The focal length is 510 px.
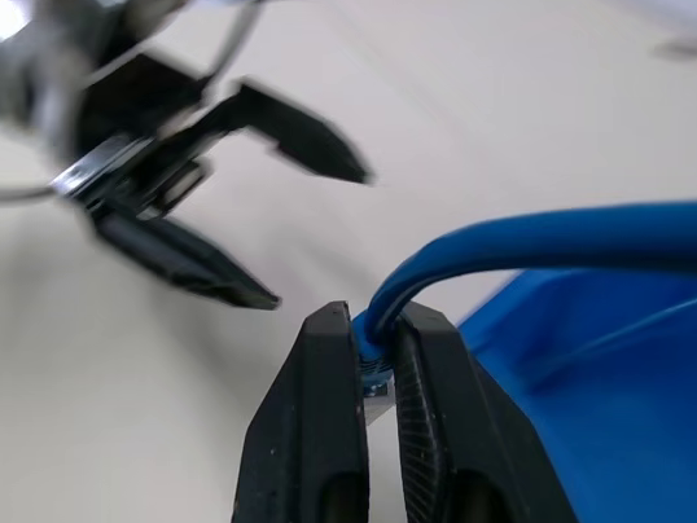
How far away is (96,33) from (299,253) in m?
0.166

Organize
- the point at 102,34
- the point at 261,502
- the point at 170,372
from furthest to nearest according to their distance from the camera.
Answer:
1. the point at 170,372
2. the point at 102,34
3. the point at 261,502

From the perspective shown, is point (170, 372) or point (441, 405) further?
point (170, 372)

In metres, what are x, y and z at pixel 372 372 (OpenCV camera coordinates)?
(0.004, 0.021, 0.095)

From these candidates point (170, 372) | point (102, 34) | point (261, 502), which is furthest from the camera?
point (170, 372)

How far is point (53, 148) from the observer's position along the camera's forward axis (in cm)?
19.4

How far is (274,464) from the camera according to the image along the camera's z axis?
0.060 meters

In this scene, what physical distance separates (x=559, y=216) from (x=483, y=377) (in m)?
0.026

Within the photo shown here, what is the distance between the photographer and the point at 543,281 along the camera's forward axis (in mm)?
198

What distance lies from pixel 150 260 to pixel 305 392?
0.133 metres

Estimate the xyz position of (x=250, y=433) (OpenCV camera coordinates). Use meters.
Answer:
(-0.013, 0.023, 0.066)

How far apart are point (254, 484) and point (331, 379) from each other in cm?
1.7

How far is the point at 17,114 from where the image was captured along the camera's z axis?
19.6 cm

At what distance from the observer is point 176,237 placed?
17.3cm

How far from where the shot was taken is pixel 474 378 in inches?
2.77

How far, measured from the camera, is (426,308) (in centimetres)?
8.7

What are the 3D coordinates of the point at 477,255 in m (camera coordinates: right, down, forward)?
(0.016, -0.001, 0.063)

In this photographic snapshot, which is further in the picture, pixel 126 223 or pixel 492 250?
pixel 126 223

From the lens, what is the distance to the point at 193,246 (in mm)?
170

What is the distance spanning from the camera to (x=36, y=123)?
195 millimetres

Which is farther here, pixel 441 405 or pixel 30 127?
pixel 30 127

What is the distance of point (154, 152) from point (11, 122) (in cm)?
6.1

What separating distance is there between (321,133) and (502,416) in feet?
0.564
